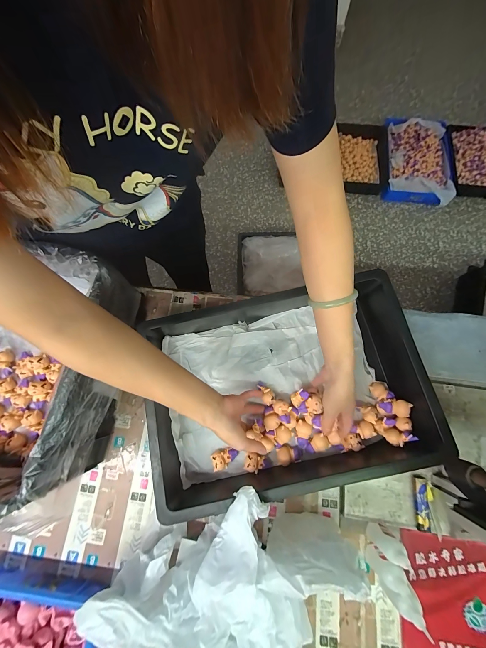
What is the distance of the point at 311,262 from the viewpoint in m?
0.318

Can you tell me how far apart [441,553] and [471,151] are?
2.179m

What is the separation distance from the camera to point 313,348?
480 mm

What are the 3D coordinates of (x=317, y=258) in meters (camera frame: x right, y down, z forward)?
(0.093, -0.082, 0.306)

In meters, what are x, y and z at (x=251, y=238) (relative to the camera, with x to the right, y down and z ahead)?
(0.040, -0.423, 1.202)

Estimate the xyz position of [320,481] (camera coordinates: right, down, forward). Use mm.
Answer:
(112, 229, 354)

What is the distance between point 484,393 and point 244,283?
91.7 centimetres

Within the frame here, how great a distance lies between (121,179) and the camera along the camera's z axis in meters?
0.212

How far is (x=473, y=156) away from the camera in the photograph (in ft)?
5.026

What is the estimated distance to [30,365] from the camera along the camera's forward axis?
0.409 metres

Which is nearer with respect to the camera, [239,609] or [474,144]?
[239,609]

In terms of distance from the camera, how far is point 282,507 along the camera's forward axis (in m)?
0.436

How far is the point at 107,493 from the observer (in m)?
0.444

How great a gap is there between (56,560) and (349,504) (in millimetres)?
522

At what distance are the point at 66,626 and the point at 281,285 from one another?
115.2 cm

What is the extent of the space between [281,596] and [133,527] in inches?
10.70

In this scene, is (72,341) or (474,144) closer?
(72,341)

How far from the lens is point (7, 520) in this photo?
0.293 metres

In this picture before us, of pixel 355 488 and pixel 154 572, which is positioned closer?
pixel 154 572

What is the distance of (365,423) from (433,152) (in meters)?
1.958

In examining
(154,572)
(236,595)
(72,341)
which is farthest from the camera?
(154,572)

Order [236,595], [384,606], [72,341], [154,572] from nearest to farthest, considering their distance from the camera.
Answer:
[72,341] → [236,595] → [154,572] → [384,606]

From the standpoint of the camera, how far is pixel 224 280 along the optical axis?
1.377 m
